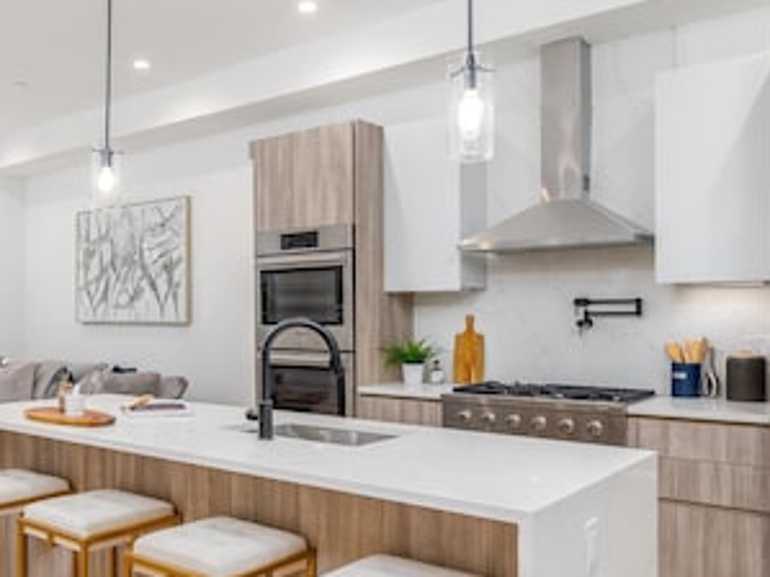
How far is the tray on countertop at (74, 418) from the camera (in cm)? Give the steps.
Edges: (23, 413), (115, 420)
Physical size ≈ 33.8 cm
Size in pixels = sqrt((115 - 23)^2 + (420 - 413)^2) = 92 px
Focal length ≈ 780 px
Depth = focal length * physical size / size in pixels = 780 * 33.8 / 92 = 286.6 cm
